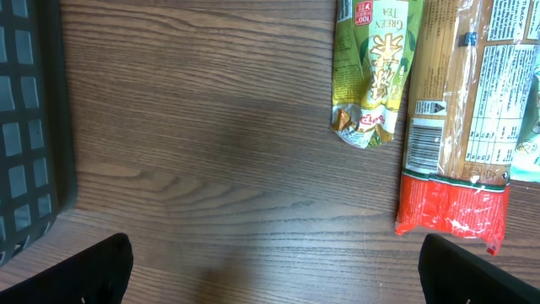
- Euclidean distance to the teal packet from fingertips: 9.2 inches
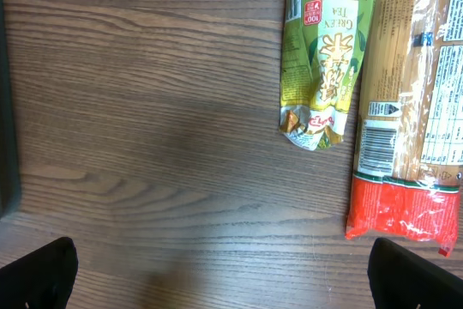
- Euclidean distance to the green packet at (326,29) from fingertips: 6.6 inches
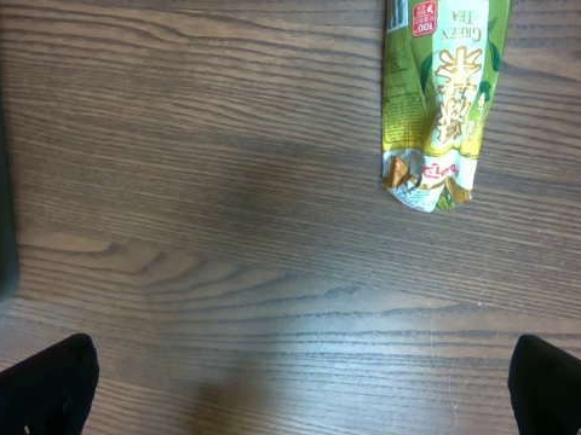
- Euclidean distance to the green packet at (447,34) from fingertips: 6.6 inches
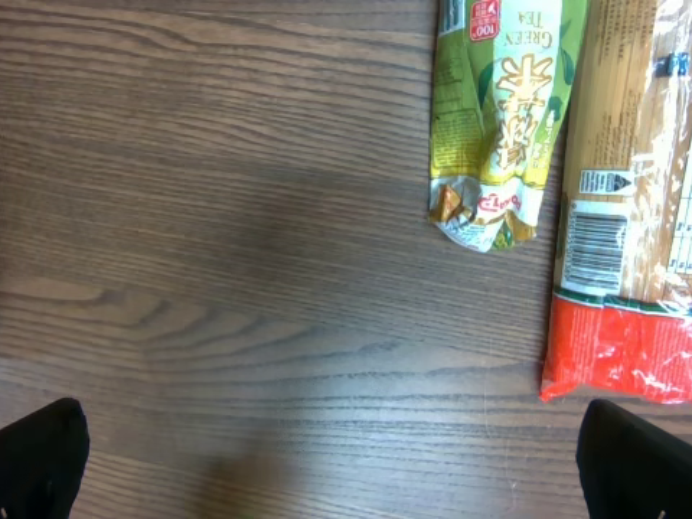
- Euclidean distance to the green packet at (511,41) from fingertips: 6.7 inches
